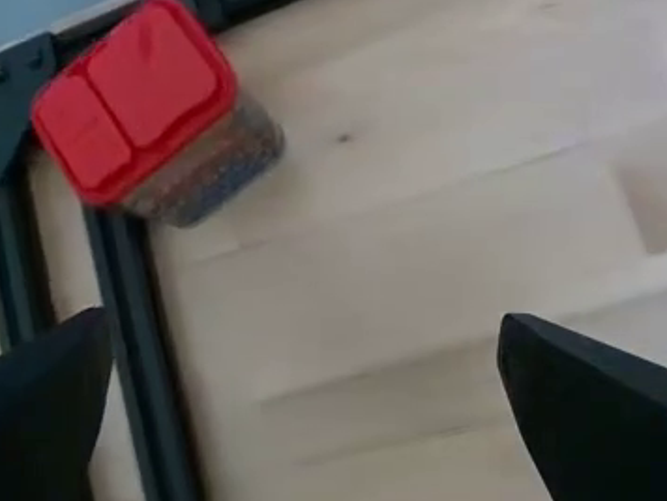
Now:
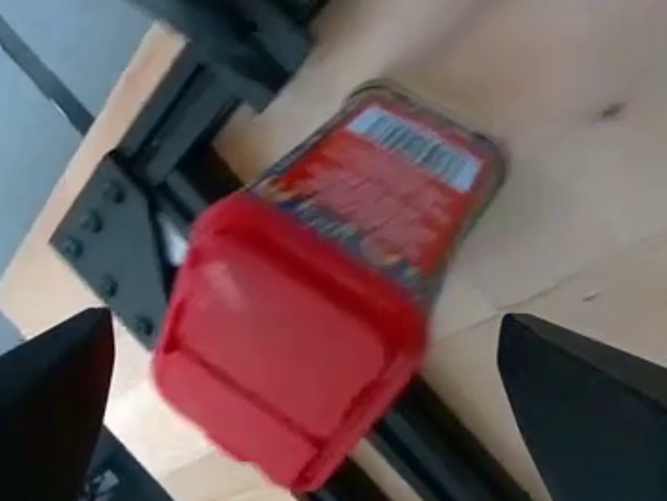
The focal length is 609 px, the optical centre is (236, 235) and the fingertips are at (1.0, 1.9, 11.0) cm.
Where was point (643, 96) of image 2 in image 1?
[374, 130]
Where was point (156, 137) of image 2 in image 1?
[90, 42]
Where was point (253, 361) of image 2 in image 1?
[129, 82]
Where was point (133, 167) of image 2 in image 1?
[61, 52]
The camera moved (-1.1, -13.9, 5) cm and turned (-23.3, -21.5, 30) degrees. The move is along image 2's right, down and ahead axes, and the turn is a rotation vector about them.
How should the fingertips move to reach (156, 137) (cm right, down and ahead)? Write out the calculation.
Same point in image 1: (90, 42)
Lens distortion: small
With the camera's turn undone = (90, 42) rotated by (23.3, 21.5, -30) degrees = (147, -195)
Disparity in y = -195 - 137 = -332 px
Pixels from centre = -195 - 235 = -430 px
Depth = (focal length * move down - pixels from centre * move ahead) / disparity = (609 * (-13.9) - (-430) * 5) / (-332) = (-8465.1 - (-2150)) / (-332) = -6315.1 / (-332) = 19.0 cm
Right of the camera = (x - centre x) * depth / focal length = (156 - 236) * 19.0 / 609 = -2.5 cm
Down from the camera = (y - centre y) * depth / focal length = (137 - 235) * 19.0 / 609 = -3.1 cm
Offset = (right, down, depth) - fingertips = (-2.5, -3.1, 19.0) - (1.0, 1.9, 11.0) = (-3.5, -5.0, 8.0) cm
Between the fingers? no
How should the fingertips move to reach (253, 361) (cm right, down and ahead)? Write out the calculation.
Same point in image 1: (129, 82)
Lens distortion: small
With the camera's turn undone = (129, 82) rotated by (23.3, 21.5, -30) degrees = (208, -182)
Disparity in y = -182 - 361 = -543 px
Pixels from centre = -182 - 235 = -417 px
Depth = (focal length * move down - pixels from centre * move ahead) / disparity = (609 * (-13.9) - (-417) * 5) / (-543) = (-8465.1 - (-2085)) / (-543) = -6380.1 / (-543) = 11.7 cm
Right of the camera = (x - centre x) * depth / focal length = (253 - 236) * 11.7 / 609 = 0.3 cm
Down from the camera = (y - centre y) * depth / focal length = (361 - 235) * 11.7 / 609 = 2.4 cm
Offset = (right, down, depth) - fingertips = (0.3, 2.4, 11.7) - (1.0, 1.9, 11.0) = (-0.7, 0.5, 0.7) cm
Between the fingers? maybe
